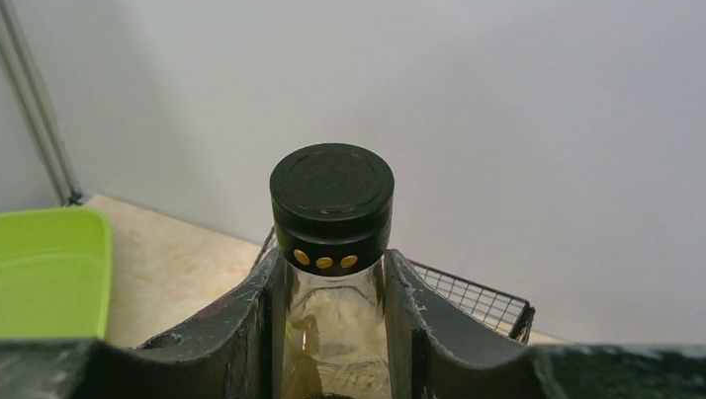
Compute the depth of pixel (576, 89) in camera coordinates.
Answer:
Approximately 44.4 centimetres.
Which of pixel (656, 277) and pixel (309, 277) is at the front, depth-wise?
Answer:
I'd say pixel (309, 277).
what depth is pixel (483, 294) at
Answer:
Somewhere near 64.1 centimetres.
